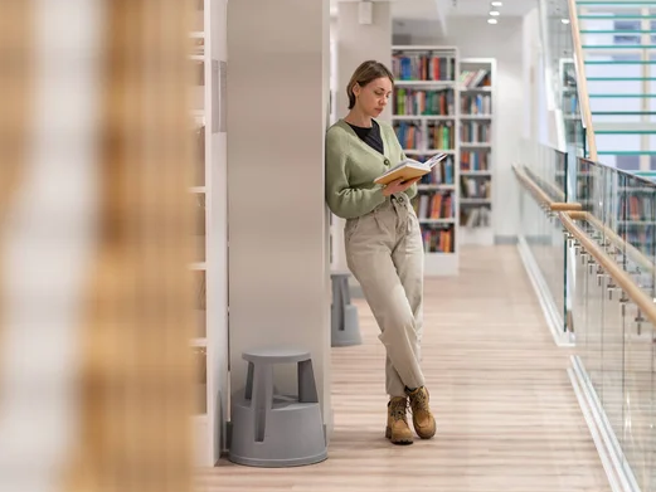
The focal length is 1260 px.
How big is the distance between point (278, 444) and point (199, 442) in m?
0.31

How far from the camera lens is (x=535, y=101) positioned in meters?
14.4

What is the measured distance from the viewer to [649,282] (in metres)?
3.73

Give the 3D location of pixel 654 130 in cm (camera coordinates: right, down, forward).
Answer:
(243, -86, 937)

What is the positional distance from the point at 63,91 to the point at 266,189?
4.16 meters

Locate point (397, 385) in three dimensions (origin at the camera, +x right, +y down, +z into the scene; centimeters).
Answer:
(29, 59, 529)

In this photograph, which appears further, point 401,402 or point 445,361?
point 445,361

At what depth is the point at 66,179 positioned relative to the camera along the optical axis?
93 centimetres

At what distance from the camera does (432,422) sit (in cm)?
536

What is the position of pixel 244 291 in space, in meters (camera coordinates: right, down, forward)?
(-0.34, 0.18, 5.10)

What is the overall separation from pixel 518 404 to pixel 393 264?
4.42ft

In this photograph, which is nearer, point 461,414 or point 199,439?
point 199,439

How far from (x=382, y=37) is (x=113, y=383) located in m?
9.78

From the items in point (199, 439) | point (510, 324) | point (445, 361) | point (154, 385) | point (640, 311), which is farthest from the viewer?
point (510, 324)

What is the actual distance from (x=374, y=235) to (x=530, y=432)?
1.17 m

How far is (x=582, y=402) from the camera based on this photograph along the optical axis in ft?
20.1

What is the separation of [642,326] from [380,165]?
62.4 inches

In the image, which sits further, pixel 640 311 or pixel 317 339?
pixel 317 339

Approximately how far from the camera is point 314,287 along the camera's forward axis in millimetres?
5094

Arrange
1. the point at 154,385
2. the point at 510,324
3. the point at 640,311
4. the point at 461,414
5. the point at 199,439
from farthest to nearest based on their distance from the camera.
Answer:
the point at 510,324 → the point at 461,414 → the point at 199,439 → the point at 640,311 → the point at 154,385

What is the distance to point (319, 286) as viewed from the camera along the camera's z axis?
16.7 ft

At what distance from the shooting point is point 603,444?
5154 mm

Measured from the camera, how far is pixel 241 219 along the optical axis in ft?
16.7
